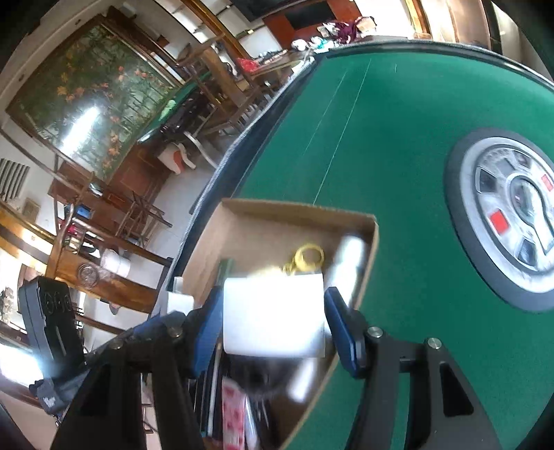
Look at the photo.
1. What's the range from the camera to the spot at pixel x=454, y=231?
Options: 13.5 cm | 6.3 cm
13.5 cm
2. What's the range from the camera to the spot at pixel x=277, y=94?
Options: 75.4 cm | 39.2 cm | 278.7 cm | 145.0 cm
39.2 cm
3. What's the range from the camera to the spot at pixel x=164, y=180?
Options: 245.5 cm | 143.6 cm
245.5 cm
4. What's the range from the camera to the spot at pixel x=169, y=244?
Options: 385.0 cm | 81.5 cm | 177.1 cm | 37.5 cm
177.1 cm
